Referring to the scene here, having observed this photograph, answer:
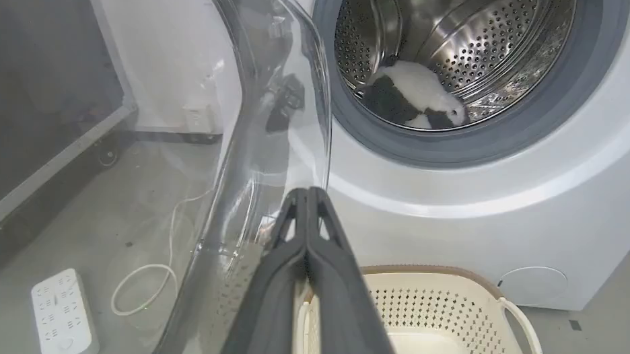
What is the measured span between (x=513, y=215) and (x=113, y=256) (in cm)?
87.0

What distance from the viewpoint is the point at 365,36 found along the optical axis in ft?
2.246

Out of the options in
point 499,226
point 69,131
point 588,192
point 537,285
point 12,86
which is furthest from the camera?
point 69,131

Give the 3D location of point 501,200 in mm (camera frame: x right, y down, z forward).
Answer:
(271, 34, 479)

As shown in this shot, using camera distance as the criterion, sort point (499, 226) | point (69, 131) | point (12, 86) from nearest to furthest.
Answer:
point (499, 226) < point (12, 86) < point (69, 131)

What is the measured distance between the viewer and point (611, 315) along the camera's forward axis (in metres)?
0.598

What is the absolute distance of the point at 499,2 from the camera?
587mm

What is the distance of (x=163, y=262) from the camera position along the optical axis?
77.7 cm

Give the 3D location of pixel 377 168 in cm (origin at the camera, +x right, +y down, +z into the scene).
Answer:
(9.2, -1.2, 49.5)

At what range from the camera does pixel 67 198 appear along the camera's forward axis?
3.390 ft

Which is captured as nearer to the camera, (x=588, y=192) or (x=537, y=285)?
(x=588, y=192)

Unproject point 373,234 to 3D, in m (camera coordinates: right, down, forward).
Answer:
(0.097, 0.096, 0.550)

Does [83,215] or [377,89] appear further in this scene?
[83,215]

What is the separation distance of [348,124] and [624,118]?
334mm

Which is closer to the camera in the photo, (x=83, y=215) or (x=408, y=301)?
(x=408, y=301)

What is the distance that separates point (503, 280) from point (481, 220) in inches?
6.00

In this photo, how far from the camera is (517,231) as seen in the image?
1.614 ft

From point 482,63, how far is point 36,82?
103.4 centimetres

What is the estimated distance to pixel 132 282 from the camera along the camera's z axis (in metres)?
0.736

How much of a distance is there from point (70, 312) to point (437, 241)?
0.726 meters

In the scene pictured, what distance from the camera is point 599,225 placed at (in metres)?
0.459

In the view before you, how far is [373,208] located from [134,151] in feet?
3.531

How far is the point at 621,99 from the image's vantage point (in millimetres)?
373
